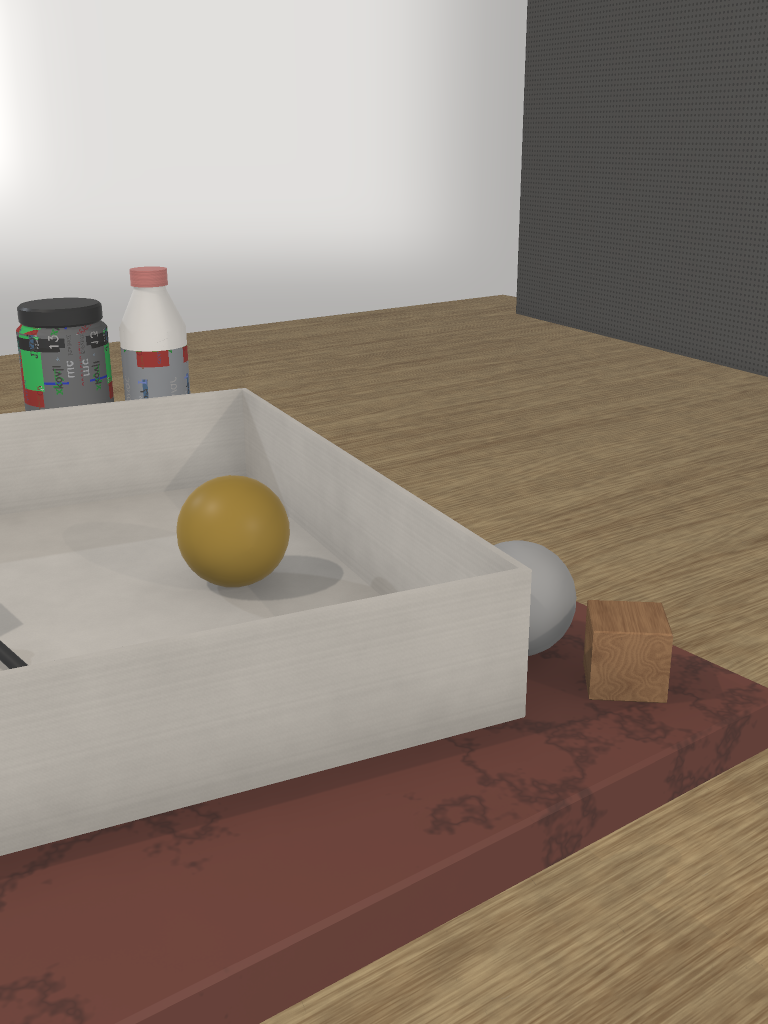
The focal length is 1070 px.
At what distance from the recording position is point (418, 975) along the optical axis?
4.395ft

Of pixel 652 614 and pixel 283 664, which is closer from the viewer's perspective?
pixel 283 664

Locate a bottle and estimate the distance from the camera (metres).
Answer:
[153, 339], 0.867 metres

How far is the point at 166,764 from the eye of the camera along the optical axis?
16.93 inches

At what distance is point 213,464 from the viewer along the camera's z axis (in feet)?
2.704

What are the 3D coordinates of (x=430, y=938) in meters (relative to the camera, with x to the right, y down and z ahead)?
(0.061, 0.556, 1.401)

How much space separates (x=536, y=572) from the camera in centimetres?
53.5

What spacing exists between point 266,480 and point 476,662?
1.146ft

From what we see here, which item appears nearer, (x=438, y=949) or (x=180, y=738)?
(x=180, y=738)

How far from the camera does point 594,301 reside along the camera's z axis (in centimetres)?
547.4

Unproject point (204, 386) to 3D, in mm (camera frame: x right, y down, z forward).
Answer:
(-737, -516, 4415)

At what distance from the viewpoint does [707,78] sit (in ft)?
14.990

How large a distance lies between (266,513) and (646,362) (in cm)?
444.3

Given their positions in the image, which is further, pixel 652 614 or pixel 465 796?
pixel 652 614

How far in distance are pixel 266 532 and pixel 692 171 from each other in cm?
461.1

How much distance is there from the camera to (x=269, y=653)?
1.427ft

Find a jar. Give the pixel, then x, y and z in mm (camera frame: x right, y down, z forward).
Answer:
(63,353), at (-256, -127, 860)

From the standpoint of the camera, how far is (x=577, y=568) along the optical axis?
2574 mm

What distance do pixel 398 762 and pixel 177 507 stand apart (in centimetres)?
36.4
